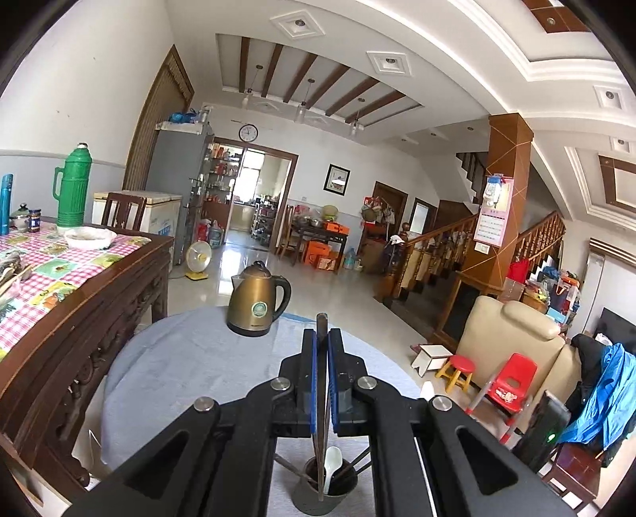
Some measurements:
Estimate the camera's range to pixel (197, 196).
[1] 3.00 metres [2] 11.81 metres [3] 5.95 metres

1

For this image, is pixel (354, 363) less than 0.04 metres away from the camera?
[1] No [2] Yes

1

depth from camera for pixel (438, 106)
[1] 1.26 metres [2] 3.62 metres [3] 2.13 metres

3

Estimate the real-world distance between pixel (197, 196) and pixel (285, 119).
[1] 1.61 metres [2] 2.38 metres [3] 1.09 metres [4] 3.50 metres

2

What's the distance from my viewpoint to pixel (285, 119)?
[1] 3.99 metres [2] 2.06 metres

1

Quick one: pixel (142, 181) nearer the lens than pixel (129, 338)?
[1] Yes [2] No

2

